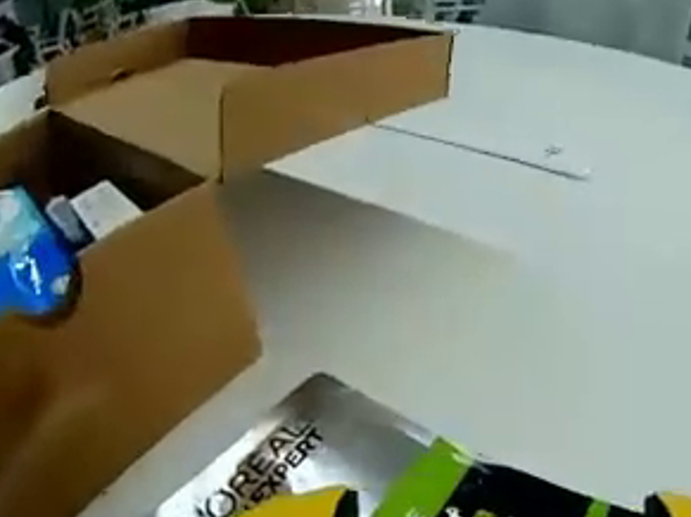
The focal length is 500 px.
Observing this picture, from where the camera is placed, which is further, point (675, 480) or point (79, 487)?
point (79, 487)

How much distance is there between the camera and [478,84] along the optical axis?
0.571 meters

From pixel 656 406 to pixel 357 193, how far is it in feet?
0.812

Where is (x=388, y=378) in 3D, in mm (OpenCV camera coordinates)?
(18, 53, 216)

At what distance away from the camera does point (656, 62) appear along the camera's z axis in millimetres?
699

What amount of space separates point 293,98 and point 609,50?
814 mm

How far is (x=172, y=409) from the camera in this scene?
202mm

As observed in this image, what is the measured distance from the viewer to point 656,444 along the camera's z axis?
16.2 cm

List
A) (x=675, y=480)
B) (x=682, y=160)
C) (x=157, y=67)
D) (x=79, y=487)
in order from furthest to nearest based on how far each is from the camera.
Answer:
(x=157, y=67)
(x=682, y=160)
(x=79, y=487)
(x=675, y=480)

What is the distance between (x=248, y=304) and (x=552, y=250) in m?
0.178

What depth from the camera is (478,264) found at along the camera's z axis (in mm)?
276

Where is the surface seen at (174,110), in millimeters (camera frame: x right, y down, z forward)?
(-107, -87, 280)

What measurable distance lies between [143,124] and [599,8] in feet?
3.102

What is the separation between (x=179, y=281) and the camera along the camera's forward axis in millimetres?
186

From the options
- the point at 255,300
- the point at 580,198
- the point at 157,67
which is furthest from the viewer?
the point at 157,67

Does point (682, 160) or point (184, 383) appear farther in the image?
point (682, 160)

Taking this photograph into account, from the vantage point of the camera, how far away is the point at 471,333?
0.764 ft

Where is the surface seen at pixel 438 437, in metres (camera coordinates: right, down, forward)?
(0.034, 0.071, 0.186)

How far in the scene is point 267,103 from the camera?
0.608 feet

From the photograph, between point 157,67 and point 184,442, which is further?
point 157,67

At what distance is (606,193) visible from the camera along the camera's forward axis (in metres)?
0.331

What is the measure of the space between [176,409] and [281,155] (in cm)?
11.6

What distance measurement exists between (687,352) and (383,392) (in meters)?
0.148
